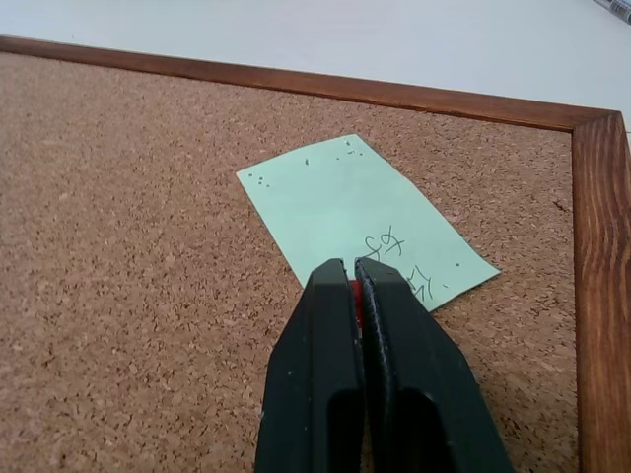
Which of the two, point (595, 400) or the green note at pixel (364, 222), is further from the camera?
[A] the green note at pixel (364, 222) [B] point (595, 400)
[A]
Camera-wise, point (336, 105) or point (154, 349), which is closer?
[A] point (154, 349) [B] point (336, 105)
[A]
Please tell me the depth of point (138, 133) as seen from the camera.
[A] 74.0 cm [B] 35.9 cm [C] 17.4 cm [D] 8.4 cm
[C]
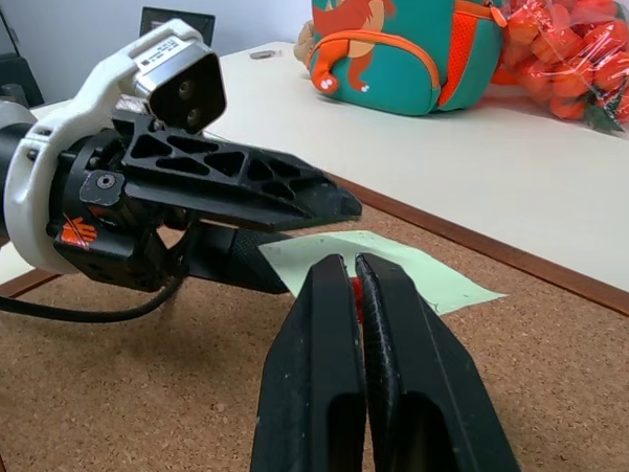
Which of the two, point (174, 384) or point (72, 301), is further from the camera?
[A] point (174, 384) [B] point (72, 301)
[B]
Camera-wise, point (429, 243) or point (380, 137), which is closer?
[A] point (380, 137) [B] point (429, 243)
[B]
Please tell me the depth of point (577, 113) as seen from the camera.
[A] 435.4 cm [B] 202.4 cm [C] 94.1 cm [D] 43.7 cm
[D]
